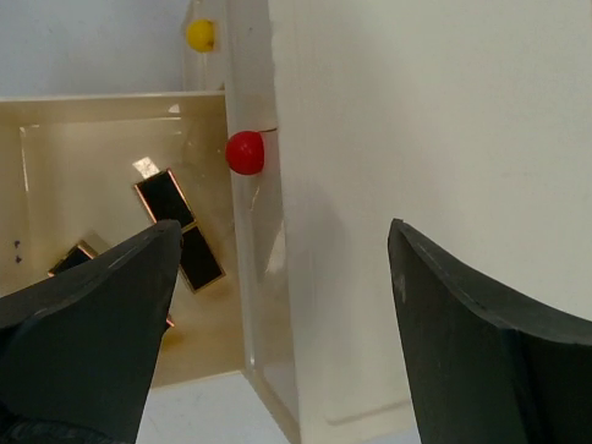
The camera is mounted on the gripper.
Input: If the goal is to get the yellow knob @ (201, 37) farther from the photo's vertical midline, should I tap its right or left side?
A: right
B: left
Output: A
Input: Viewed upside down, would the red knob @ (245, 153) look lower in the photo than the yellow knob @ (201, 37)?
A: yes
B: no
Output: B
